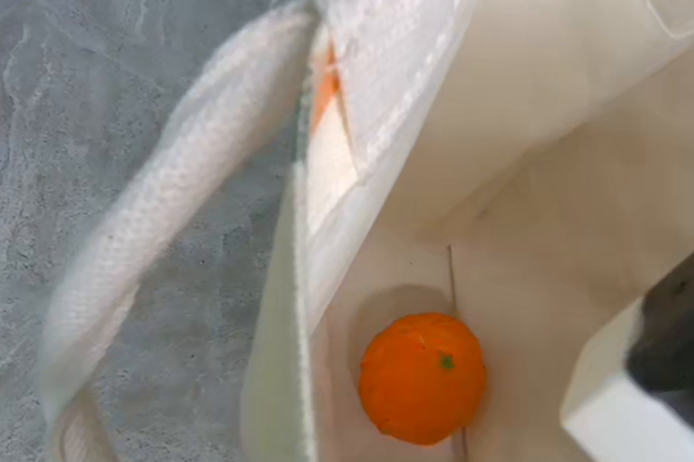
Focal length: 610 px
How far off is the orange located at (424,375) from whoever took this picture? [inches] Digits only. -> 12.9
Find the true width of the orange located at (424,375). [inches] Digits only. -> 2.7
